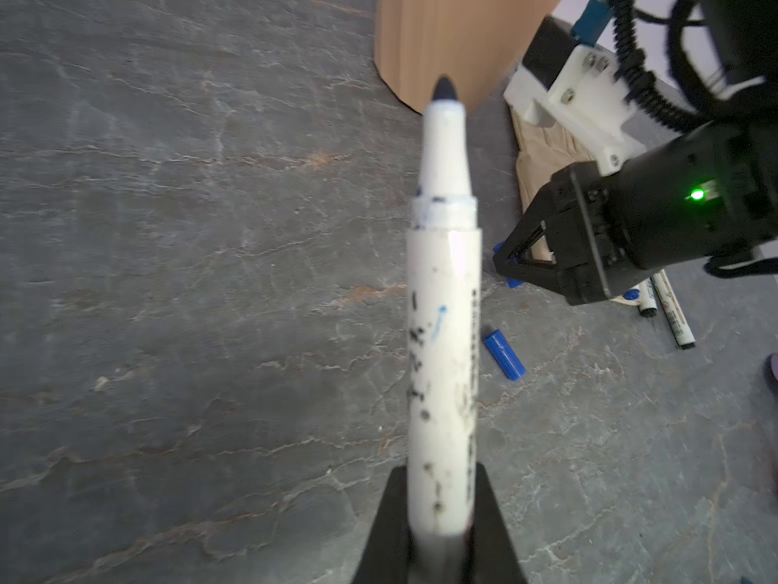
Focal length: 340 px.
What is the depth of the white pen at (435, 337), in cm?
5.7
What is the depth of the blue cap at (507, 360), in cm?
23.3
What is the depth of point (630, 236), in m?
0.169
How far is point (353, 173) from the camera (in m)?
0.254
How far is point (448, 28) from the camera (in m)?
0.232
